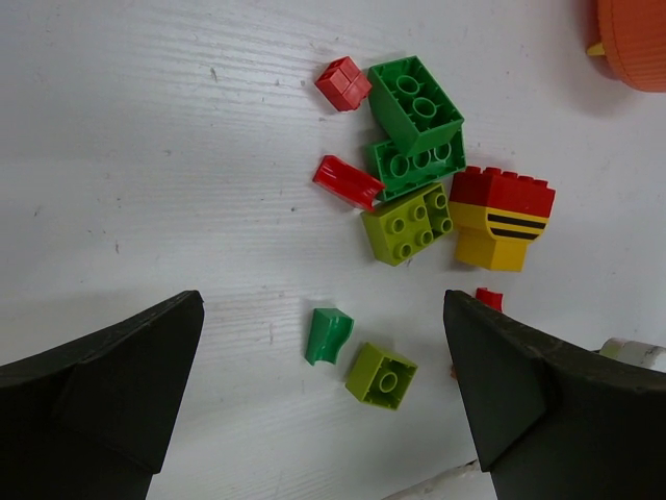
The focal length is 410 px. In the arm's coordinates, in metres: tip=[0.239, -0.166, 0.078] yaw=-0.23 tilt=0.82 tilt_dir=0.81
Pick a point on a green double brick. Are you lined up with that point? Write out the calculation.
Green double brick: at (406, 224)
Going straight down, the gripper lands at: (257, 262)
Gap right in the picture ≈ 0.081 m
Gap up in the picture ≈ 0.017 m
Picture right, in the arm's axes = (cos(yaw), sin(yaw)) = (cos(-0.23), sin(-0.23)) = (0.974, -0.228)
Picture up, in the arm's axes = (-sin(yaw), cos(yaw)) = (0.228, 0.974)
Move = gap right × picture right + gap up × picture up = 0.081 × (0.974, -0.228) + 0.017 × (0.228, 0.974) = (0.083, -0.002) m
Target = tip + move = (0.239, -0.166) + (0.083, -0.002) = (0.322, -0.168) m
Length of the move = √(0.083² + (-0.002)²) = 0.083 m
Lined up (within 0.02 m)? 0.083 ≥ 0.02, so no
